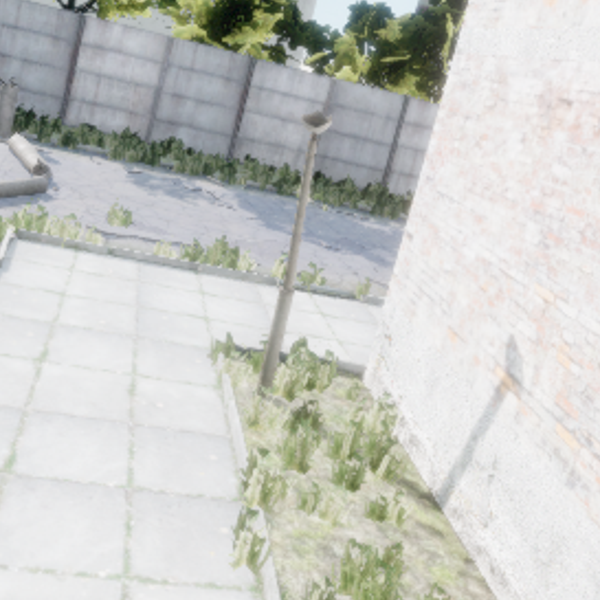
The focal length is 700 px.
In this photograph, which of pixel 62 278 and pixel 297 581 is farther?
pixel 62 278

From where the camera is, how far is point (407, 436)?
27.2ft

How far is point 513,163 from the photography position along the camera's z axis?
6831 mm

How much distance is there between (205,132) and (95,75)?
4160mm

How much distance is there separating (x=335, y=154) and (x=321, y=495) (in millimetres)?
19211

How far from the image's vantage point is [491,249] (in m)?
7.05

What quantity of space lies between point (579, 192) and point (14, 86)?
1606cm

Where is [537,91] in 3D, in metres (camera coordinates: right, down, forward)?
(2.27, -2.03, 6.55)

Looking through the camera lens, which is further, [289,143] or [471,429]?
[289,143]

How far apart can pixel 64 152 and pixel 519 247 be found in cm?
1492

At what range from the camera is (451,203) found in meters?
7.94

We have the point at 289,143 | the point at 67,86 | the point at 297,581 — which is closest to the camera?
the point at 297,581

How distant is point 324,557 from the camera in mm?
6264

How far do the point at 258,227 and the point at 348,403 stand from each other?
7.89 metres

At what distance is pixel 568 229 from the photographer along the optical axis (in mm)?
5947

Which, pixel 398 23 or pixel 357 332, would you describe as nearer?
pixel 357 332

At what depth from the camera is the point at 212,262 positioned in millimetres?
12446

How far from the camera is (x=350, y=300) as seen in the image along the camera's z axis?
1286 centimetres

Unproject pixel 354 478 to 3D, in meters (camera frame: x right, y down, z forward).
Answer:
(0.50, 1.57, 7.20)

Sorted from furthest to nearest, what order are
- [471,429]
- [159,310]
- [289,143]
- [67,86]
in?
1. [289,143]
2. [67,86]
3. [159,310]
4. [471,429]

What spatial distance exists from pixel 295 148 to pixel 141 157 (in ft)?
21.7

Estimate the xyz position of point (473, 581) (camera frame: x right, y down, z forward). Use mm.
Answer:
(1416, 2207, 6542)

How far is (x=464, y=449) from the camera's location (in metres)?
7.13
